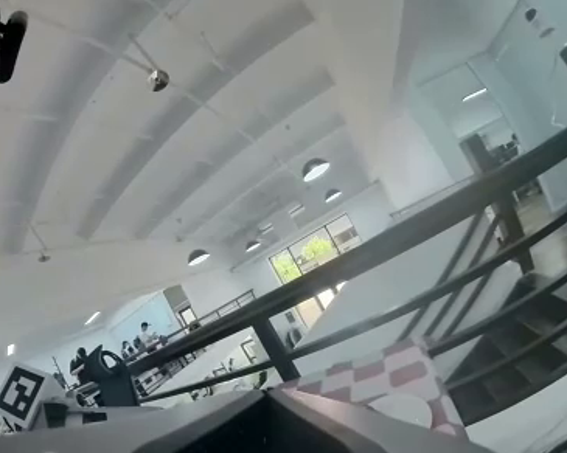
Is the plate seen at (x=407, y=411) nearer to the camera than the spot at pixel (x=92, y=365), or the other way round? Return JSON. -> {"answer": "plate seen at (x=407, y=411)"}
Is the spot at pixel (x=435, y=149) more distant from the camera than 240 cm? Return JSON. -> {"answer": true}
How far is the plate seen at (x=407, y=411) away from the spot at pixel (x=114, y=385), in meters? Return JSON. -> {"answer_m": 1.255}
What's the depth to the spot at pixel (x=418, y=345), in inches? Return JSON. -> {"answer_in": 21.5}
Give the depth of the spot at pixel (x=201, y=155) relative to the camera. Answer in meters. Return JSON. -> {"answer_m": 4.563}
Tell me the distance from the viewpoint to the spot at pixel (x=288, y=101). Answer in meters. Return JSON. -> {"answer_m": 4.516}
